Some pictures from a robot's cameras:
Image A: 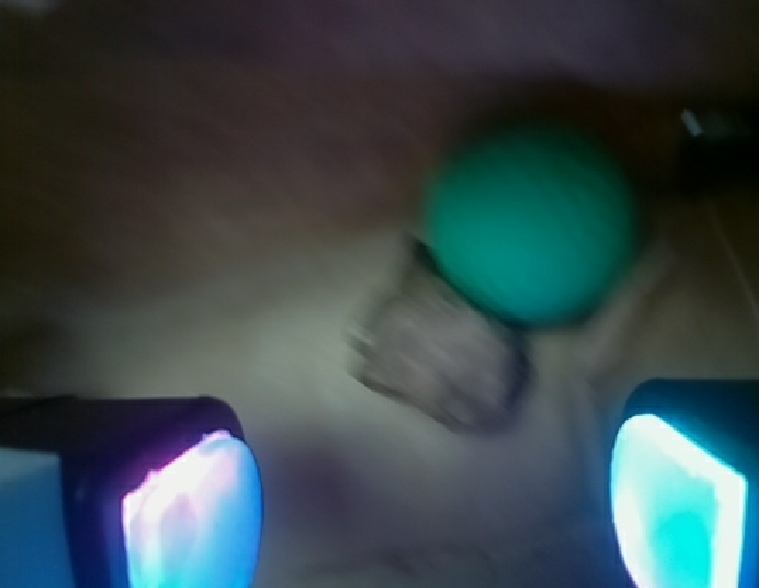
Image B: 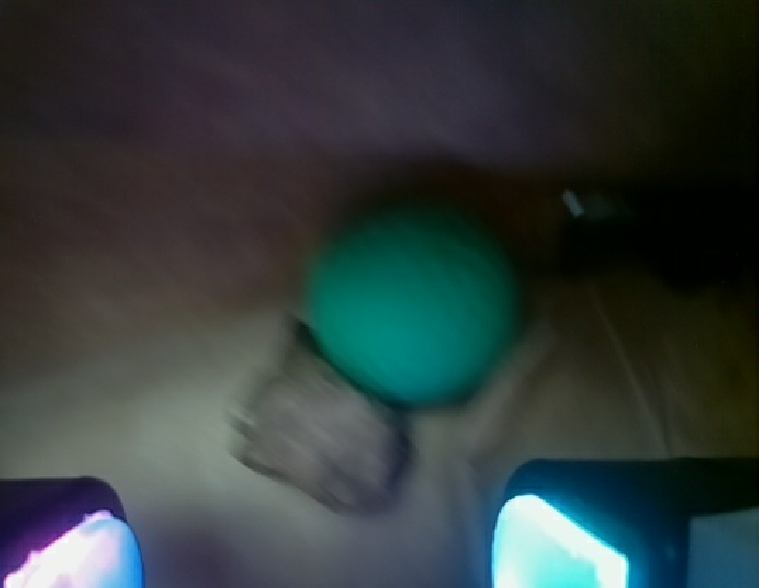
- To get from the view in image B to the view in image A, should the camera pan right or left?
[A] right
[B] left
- B
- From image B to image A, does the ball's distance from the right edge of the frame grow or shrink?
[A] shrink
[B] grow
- A
